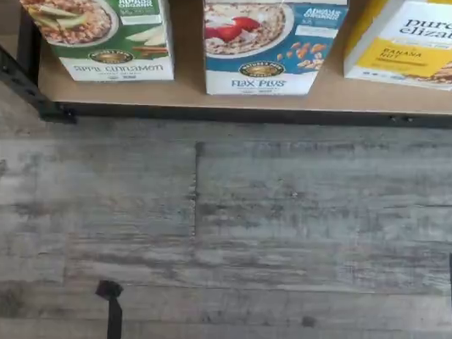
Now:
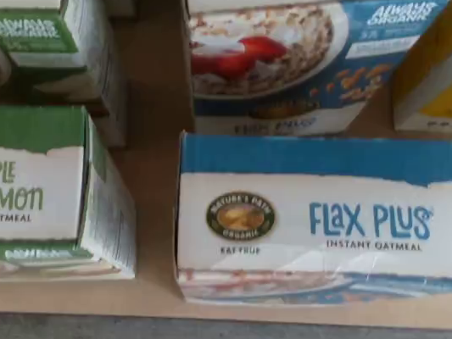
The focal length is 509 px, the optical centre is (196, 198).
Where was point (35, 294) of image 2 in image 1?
[110, 91]
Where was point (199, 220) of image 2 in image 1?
out of view
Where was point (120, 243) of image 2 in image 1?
[169, 35]
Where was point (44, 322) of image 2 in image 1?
[111, 127]
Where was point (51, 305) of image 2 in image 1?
[121, 98]
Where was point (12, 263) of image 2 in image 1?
[117, 19]
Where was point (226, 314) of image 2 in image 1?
[232, 103]
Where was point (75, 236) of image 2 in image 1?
out of view
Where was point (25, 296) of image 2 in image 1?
[105, 92]
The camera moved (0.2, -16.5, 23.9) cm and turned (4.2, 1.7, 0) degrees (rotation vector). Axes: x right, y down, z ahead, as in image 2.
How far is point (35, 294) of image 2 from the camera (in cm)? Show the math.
Same point in image 1: (110, 91)
Lens distortion: small
With the camera's turn undone = (110, 91) rotated by (-4.2, -1.7, 0) degrees = (96, 129)
Shift in y = 129 - 294 = -165 px
Pixels from centre = 129 - 198 = -69 px
Depth = (focal length * move down - pixels from centre * move ahead) / shift = (509 * (-16.5) - (-69) * 23.9) / (-165) = (-8398.5 - (-1649.1)) / (-165) = -6749.4 / (-165) = 40.9 cm
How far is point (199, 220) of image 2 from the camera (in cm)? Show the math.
Same point in image 1: out of view, so can't triangulate
Depth by eye ~ 21.8 cm
